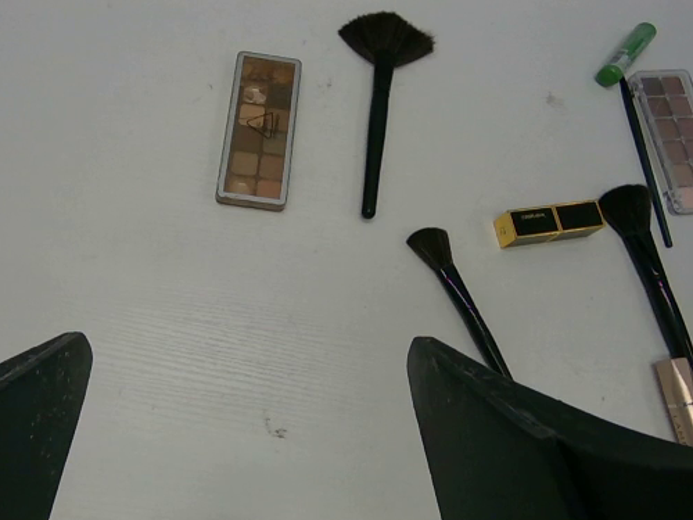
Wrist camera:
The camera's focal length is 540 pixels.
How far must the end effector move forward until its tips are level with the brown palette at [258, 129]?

roughly 0.269 metres

